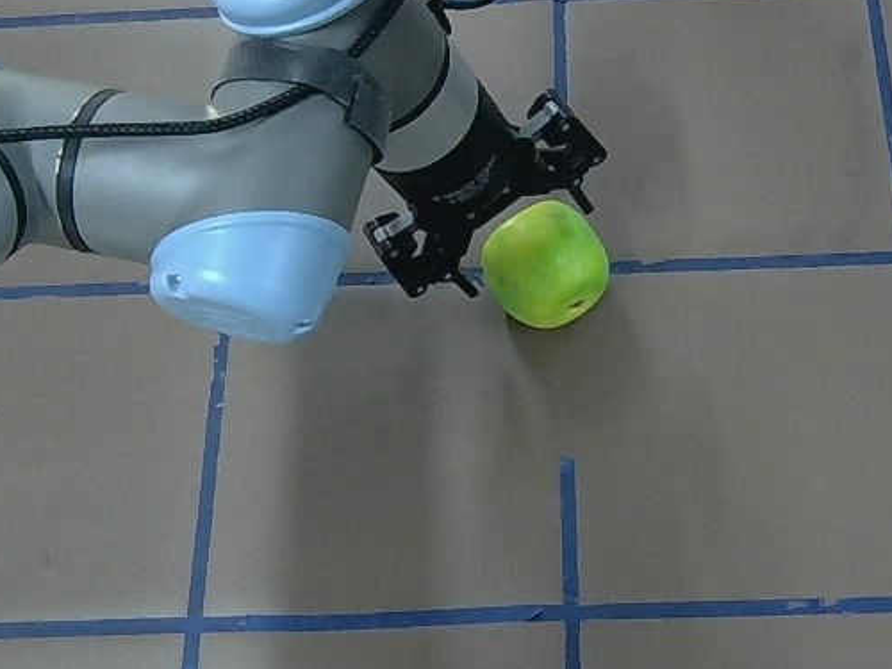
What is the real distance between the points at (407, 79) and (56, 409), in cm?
42.8
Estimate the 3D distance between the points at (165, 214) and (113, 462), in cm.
37.1
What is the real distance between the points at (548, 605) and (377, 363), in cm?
20.5
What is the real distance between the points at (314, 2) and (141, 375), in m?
0.431
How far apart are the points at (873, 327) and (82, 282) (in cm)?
56.3
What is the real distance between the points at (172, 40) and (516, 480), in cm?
45.8
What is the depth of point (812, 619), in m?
0.774
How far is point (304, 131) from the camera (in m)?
0.526
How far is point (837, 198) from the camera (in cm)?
89.8
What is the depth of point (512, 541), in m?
0.805
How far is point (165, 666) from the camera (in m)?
0.787
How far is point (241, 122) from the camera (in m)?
0.526
